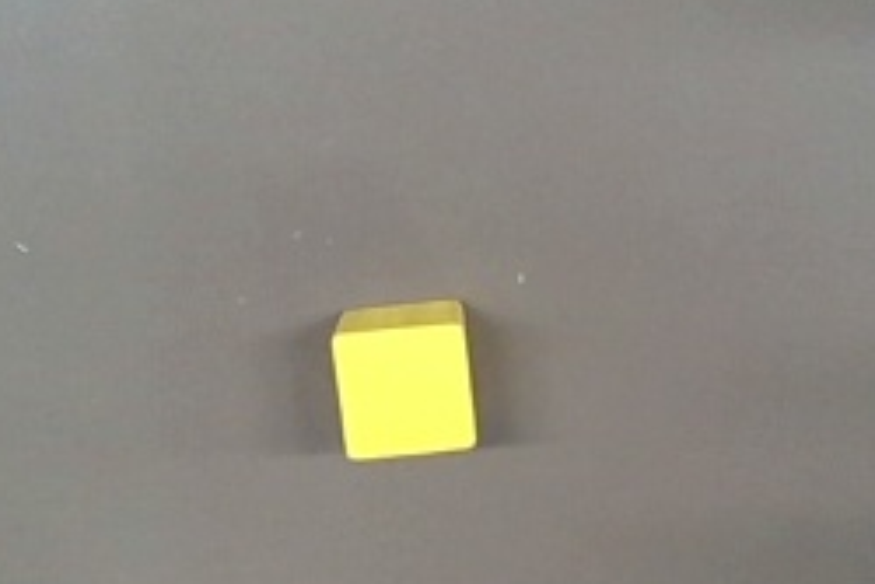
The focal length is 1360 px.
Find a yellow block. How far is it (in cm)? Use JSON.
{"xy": [404, 351], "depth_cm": 50.2}
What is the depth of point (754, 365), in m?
0.554
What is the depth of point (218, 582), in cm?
57.2
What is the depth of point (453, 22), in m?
0.526
